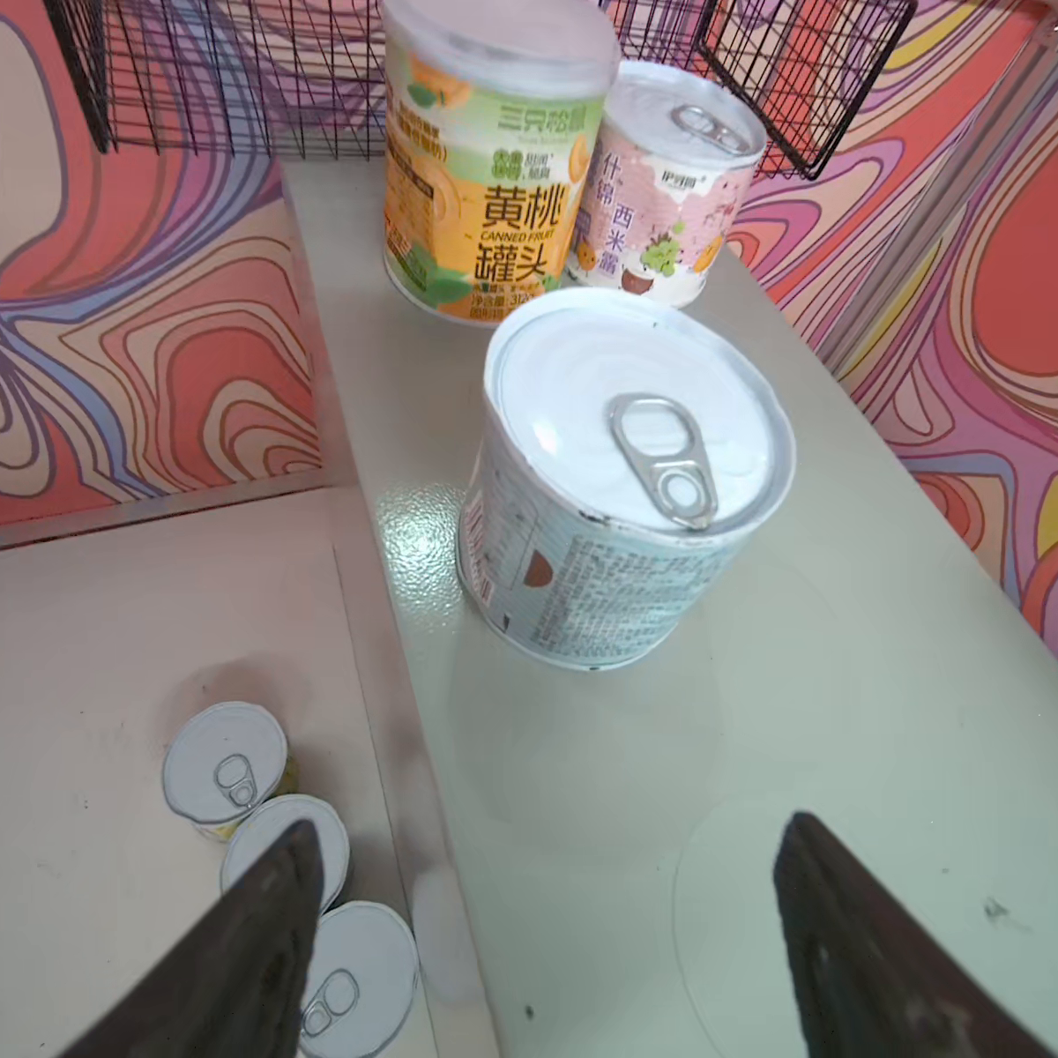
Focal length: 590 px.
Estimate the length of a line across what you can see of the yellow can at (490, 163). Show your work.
True size ~ 7.0 cm
Endpoints: (387, 163), (589, 163)
Apparent size = 589 - 387 = 202 px
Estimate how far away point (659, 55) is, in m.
0.456
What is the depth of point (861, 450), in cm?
24.3
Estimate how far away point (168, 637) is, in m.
0.486
